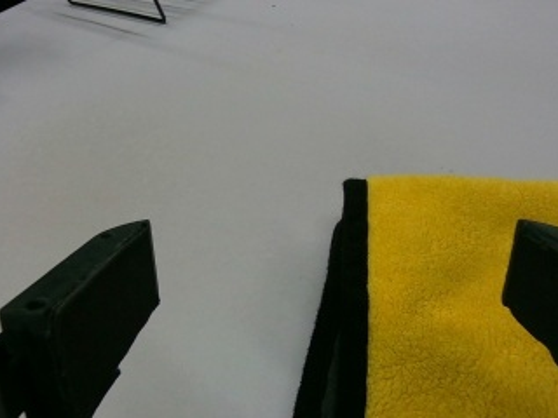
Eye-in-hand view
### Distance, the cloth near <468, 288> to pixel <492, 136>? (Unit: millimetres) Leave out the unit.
98

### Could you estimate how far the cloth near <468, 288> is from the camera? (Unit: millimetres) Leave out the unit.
141

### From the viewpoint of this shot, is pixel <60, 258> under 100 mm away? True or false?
false

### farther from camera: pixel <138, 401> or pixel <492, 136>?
pixel <492, 136>

